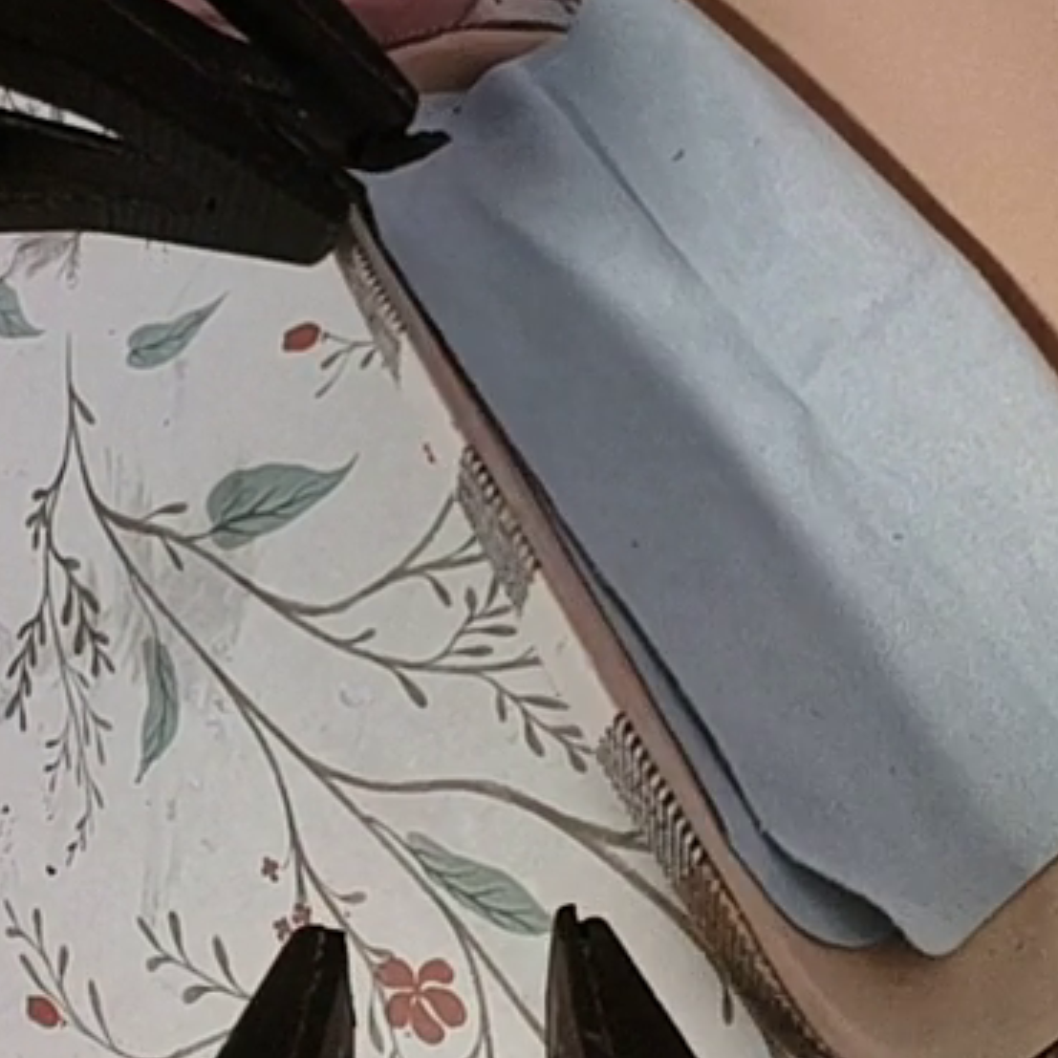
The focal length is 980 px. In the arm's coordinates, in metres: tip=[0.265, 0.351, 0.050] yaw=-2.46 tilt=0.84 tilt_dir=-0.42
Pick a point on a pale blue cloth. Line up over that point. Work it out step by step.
Pale blue cloth: at (936, 632)
Where the gripper would land: (582, 899)
Error right in the image: about 0.051 m
Error up in the image: about 0.032 m
Image right, in the arm's axes = (cos(yaw), sin(yaw)) = (cos(-2.46), sin(-2.46)) = (-0.777, -0.630)
Image up, in the arm's axes = (-sin(yaw), cos(yaw)) = (0.630, -0.777)
Move = error right * image right + error up * image up = 0.051 * (-0.777, -0.630) + 0.032 * (0.630, -0.777) = (-0.019, -0.057) m
Target = tip + move = (0.265, 0.351) + (-0.019, -0.057) = (0.246, 0.294) m
Length of the move = sqrt((-0.019)^2 + (-0.057)^2) = 0.060 m
Already lined up (within 0.02 m)? 0.060 >= 0.02, so no
